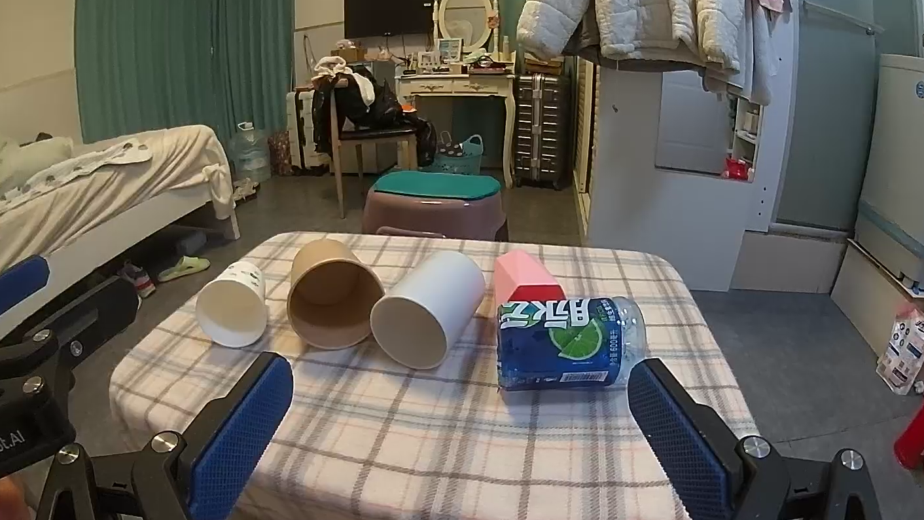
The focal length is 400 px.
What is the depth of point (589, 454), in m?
0.238
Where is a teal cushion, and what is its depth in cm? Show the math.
Location: (413, 183)
Edges: (376, 181), (499, 190)
Size in pixels = sqrt((499 - 376)^2 + (190 - 181)^2) = 123 px
Actual size ≈ 31.1 cm
Depth = focal length * actual size / size in pixels = 400 * 31.1 / 123 = 101.1 cm
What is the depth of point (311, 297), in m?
0.381
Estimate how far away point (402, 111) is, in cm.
194.1
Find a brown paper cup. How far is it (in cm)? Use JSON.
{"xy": [333, 293], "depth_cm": 39.9}
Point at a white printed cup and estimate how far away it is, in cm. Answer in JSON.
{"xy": [231, 304], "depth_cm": 33.0}
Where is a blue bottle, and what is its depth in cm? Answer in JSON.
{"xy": [577, 343], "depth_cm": 27.2}
